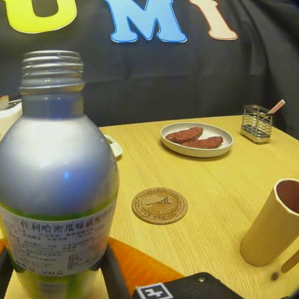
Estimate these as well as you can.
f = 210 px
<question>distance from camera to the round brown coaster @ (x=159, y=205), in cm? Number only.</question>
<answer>30.8</answer>
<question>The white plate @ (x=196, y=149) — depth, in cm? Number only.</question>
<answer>45.5</answer>
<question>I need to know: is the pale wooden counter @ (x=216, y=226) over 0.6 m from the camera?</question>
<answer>No</answer>
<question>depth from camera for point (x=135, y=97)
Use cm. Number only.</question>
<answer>75.4</answer>
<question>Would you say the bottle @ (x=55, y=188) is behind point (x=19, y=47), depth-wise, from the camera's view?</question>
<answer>No</answer>
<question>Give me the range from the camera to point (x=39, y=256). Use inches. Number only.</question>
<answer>3.0</answer>
